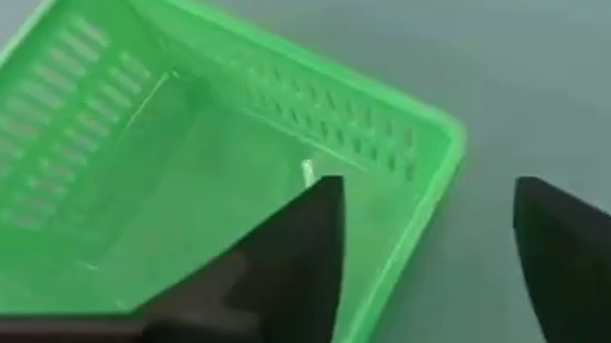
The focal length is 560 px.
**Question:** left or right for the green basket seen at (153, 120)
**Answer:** Left.

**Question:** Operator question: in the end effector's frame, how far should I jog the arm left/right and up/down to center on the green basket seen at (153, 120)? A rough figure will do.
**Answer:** 10 centimetres left, then 3 centimetres down.

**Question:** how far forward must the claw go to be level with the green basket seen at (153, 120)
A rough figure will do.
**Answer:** 11 centimetres.

